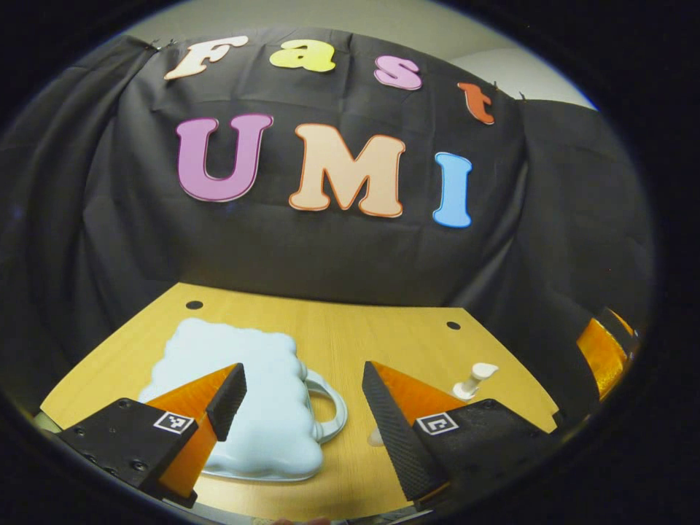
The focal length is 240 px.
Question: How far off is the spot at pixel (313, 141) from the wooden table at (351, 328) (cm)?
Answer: 60.6 cm

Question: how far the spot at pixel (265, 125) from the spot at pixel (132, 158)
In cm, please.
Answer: 47.0 cm

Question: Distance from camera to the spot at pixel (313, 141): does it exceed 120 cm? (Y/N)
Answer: N

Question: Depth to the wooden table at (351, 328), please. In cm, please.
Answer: 65.7 cm

